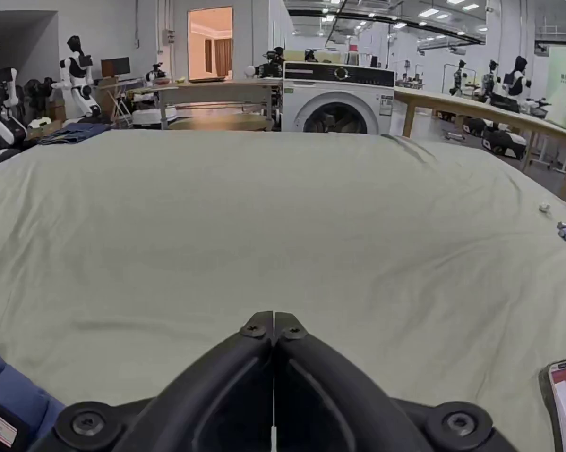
Input: Of the spot at pixel [130, 265] and the spot at pixel [204, 9], which lies nearer to the camera?
A. the spot at pixel [130, 265] B. the spot at pixel [204, 9]
Output: A
Input: how far apart the spot at pixel [130, 265] and the spot at pixel [262, 147]
A. 0.2 meters B. 0.5 meters C. 0.1 meters D. 0.3 meters
Output: B
Input: Compute the depth of the spot at pixel [479, 99] in camera coordinates.
A. 2.4 meters B. 10.9 meters C. 6.6 meters D. 4.0 meters
Output: D
Input: Guess how far the spot at pixel [240, 44] is from the lens.
A. 2.3 meters B. 5.1 meters
Output: B
Input: How much is the distance from the spot at pixel [78, 6] to the spot at pixel [240, 44]?
A. 17.2 meters B. 37.1 meters C. 7.9 meters D. 3.7 meters
Output: D
Input: Is it the spot at pixel [273, 285] or the spot at pixel [262, 147] that's closer to the camera?
A. the spot at pixel [273, 285] B. the spot at pixel [262, 147]
Output: A
Input: how far the spot at pixel [204, 9] from the spot at pixel [273, 285]
A. 6.8 meters B. 13.0 meters
Output: A
